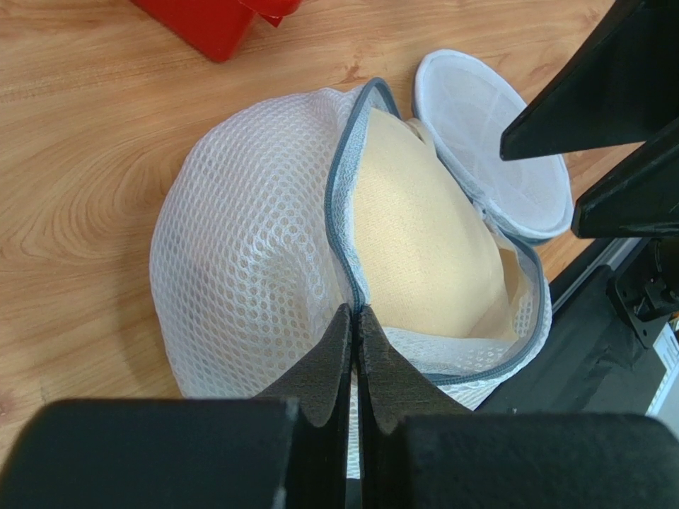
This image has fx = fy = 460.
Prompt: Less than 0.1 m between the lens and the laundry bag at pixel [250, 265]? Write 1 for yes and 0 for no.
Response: 0

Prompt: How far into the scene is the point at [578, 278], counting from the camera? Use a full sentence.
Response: The camera is separated from the point at [578, 278] by 0.384 m.

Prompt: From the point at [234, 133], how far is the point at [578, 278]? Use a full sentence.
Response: In the real scene, the point at [234, 133] and the point at [578, 278] are separated by 0.327 m, point to point.

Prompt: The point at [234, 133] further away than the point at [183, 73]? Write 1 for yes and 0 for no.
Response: 0

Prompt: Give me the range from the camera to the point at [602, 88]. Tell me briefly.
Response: The depth of the point at [602, 88] is 0.183 m.

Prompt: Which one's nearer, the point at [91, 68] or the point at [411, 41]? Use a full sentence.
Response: Comparing the point at [91, 68] with the point at [411, 41], the nearer to the camera is the point at [91, 68].

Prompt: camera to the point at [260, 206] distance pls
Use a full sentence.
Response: The point at [260, 206] has a depth from the camera of 0.160 m.

